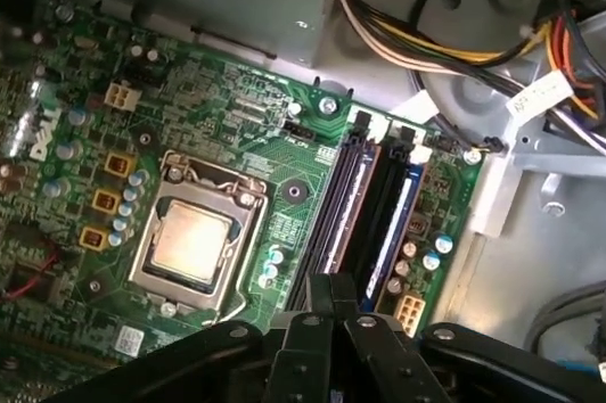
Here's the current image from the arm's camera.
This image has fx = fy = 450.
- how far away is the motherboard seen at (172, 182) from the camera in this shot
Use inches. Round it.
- approx. 8 inches
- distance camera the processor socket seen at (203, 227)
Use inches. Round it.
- approx. 8 inches
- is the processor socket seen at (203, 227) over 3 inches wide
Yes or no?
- no
